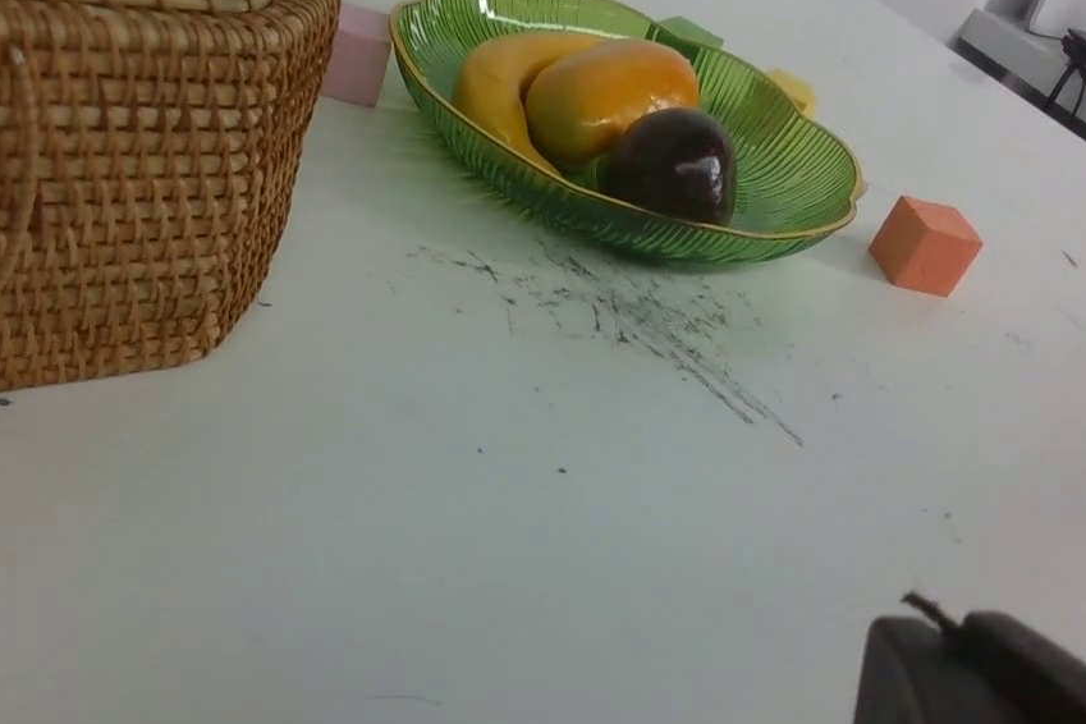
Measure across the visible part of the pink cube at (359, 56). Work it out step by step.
True size: about 4.4 cm
Edge pixels: (349, 102), (370, 10)
Size in the image = sqrt((370 - 349)^2 + (102 - 10)^2) = 94 px
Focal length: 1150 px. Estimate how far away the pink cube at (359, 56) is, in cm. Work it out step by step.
Distance = focal length * true size / size in the image = 1150 * 4.4 / 94 = 53.8 cm
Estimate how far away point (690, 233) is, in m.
0.494
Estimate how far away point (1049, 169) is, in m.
0.841
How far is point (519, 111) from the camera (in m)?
0.540
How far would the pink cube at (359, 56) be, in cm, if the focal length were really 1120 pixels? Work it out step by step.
Distance = focal length * true size / size in the image = 1120 * 4.4 / 94 = 52.4 cm
